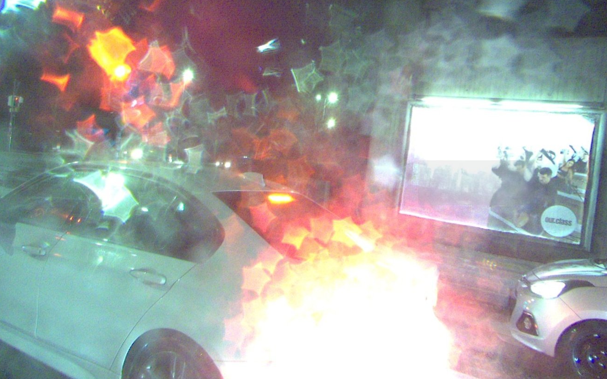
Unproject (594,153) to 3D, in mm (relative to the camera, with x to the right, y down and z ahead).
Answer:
(5710, -701, 9466)

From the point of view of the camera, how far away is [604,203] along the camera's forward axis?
951 centimetres

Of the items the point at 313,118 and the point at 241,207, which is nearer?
the point at 241,207

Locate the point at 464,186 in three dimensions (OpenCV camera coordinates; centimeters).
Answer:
(356, -6, 1047)

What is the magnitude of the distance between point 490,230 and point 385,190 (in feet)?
8.07

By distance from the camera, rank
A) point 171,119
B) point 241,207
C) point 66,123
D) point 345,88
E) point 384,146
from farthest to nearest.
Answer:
point 171,119 > point 66,123 > point 345,88 > point 384,146 > point 241,207

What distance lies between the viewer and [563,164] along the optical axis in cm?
969

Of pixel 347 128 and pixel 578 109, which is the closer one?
pixel 578 109

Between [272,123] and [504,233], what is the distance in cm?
5929

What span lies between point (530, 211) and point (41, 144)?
2952 centimetres

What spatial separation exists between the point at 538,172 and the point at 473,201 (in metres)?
1.38

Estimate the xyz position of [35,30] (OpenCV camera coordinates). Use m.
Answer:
(-32.36, -18.45, 52.37)

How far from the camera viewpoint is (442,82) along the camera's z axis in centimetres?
1079

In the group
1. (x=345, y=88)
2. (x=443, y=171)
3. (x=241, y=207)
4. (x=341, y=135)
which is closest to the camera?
(x=241, y=207)

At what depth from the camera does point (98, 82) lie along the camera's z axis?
55.8m

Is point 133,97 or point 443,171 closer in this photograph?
point 443,171

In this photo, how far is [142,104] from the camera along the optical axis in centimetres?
1210

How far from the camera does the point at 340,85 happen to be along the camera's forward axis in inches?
1400

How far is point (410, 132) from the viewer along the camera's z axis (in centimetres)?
1092

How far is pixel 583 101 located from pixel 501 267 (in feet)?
12.3

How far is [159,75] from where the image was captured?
71638mm

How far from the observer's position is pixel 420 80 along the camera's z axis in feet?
36.1

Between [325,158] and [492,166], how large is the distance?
6.83m
